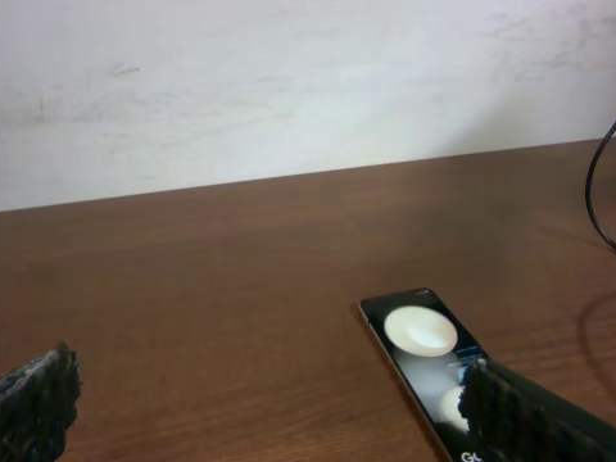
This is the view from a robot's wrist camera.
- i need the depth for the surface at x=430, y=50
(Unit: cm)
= 60.8
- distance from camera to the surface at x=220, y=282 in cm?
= 40.7
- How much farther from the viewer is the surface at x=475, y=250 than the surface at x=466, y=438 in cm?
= 19.5
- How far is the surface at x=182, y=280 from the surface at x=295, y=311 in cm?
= 12.3
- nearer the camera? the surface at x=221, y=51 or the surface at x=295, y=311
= surface at x=295, y=311
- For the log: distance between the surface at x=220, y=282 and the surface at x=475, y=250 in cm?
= 27.2
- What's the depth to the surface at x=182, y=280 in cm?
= 41.1
